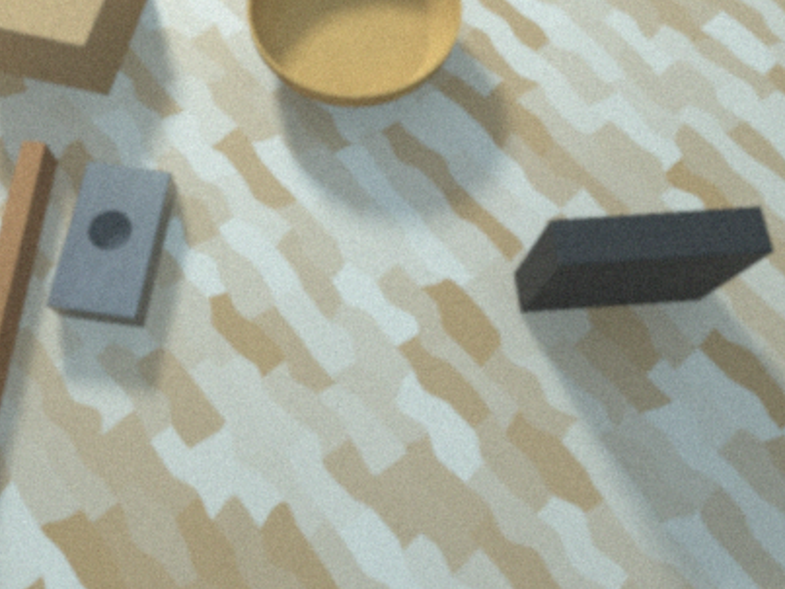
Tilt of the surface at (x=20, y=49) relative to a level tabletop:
90 deg
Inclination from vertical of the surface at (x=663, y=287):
0 deg
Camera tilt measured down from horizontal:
70 deg
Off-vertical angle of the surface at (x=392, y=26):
90 deg
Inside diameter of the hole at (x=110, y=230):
2.3 centimeters
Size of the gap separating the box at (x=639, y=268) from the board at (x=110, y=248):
19.3 centimeters
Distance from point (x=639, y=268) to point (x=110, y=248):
27.2 centimeters
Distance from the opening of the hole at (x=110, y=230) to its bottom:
1.7 centimeters
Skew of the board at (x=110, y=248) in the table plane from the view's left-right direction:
83 deg
